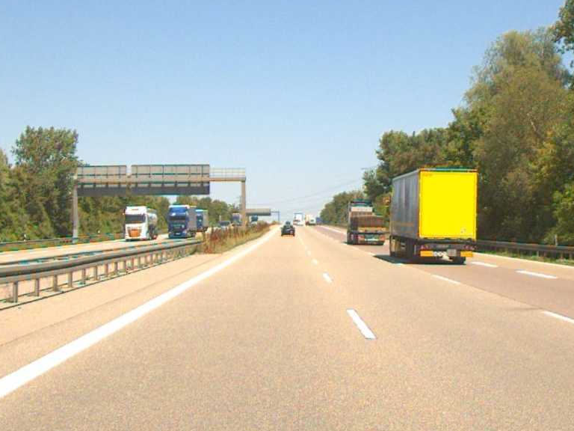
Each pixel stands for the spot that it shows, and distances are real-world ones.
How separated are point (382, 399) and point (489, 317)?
35.2ft

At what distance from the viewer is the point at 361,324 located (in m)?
19.3

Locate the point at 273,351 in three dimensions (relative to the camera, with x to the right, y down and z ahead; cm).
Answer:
(-16, 162, 1514)

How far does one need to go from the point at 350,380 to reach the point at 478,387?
51.6 inches

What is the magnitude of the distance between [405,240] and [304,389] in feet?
170

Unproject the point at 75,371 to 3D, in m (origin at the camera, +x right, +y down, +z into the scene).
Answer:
(-2.22, 1.57, 12.82)

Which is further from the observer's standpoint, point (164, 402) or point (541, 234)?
point (541, 234)

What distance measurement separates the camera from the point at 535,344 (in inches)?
638

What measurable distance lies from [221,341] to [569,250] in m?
44.1

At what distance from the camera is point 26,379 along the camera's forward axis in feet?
41.0

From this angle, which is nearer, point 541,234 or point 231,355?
point 231,355

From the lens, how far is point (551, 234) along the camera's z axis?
66669 millimetres

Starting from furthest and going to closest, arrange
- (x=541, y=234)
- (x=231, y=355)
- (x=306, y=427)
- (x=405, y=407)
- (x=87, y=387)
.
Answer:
(x=541, y=234) > (x=231, y=355) > (x=87, y=387) > (x=405, y=407) > (x=306, y=427)

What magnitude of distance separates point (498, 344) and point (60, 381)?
6651 mm

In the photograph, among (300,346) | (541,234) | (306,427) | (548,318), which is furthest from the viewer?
(541,234)

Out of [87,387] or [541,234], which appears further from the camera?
[541,234]

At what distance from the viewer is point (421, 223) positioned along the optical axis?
171ft

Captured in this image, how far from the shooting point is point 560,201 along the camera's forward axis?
63.5 m

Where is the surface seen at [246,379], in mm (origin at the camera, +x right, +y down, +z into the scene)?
(-404, 1574, 12163)

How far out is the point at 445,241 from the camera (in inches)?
2153

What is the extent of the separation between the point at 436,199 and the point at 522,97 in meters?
29.0

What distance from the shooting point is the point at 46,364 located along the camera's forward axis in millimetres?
13856

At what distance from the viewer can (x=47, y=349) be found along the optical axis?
15.1m
